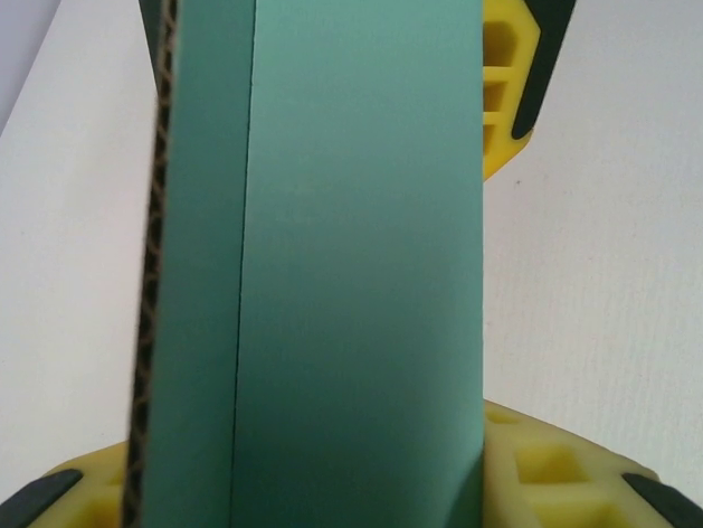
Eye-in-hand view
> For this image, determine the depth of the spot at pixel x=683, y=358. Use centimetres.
19.0 cm
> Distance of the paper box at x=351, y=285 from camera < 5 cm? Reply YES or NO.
NO
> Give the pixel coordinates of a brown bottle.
not visible
